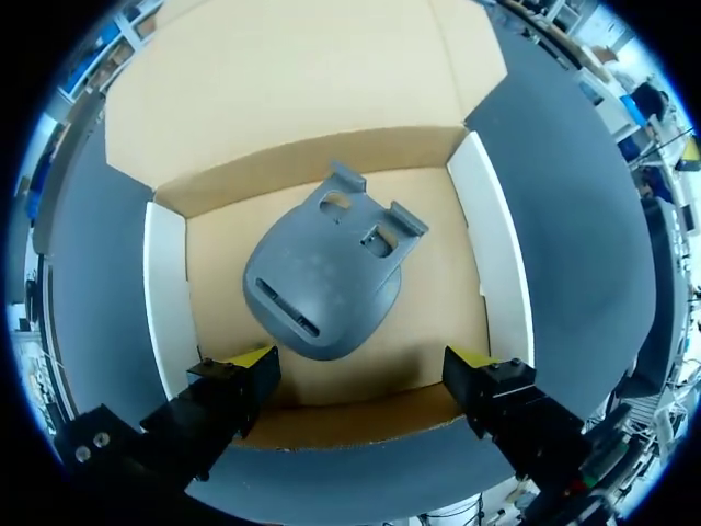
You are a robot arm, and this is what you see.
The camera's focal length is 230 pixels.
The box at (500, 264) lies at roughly 11.5 centimetres from the camera.
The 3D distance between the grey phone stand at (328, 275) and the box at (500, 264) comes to 9.7 centimetres.
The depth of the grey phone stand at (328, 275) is 11.7 centimetres.
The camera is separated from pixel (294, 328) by 11.6 centimetres.
